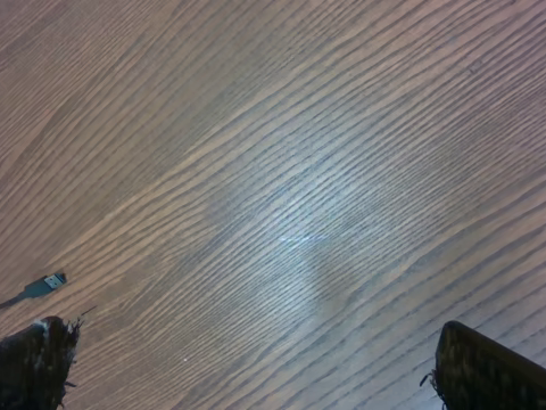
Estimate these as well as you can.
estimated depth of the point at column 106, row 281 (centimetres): 32.0
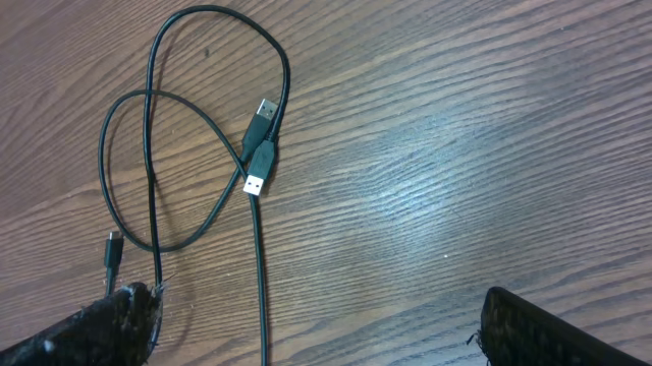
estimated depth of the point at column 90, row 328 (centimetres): 7.0
